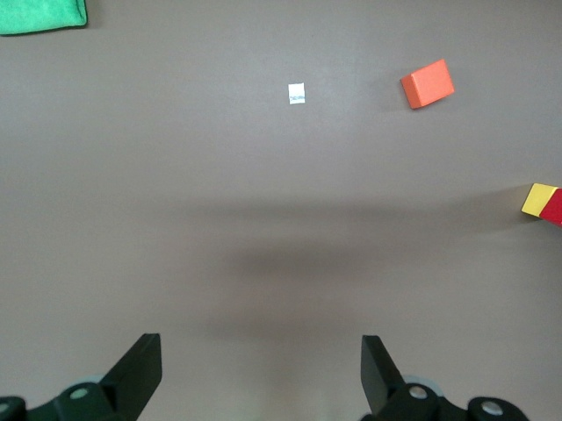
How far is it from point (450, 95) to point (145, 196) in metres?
0.520

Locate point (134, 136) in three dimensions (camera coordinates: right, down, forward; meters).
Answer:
(-0.243, -0.128, 0.554)

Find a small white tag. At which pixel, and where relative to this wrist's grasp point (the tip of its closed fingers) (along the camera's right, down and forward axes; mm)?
[298, 92], offset (33, -253, 366)

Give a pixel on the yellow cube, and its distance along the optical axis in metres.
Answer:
(539, 198), 0.528 metres

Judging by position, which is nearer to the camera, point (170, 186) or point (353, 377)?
point (170, 186)

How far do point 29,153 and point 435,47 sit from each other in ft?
2.215

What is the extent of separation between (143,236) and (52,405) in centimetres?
52.0

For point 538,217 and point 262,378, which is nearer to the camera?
point 538,217

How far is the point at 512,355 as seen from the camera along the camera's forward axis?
2.032 feet

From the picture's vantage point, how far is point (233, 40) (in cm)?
51.6

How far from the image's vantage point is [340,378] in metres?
0.644

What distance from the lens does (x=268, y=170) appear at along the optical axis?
22.01 inches

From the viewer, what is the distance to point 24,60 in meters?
0.532

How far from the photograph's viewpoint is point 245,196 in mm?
570

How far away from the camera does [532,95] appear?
1.705 ft

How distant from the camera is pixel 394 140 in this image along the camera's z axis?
0.542 meters

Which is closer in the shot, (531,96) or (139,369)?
(139,369)

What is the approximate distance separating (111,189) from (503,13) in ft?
2.199

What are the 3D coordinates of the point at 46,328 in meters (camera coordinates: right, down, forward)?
(-0.449, 0.217, 0.640)
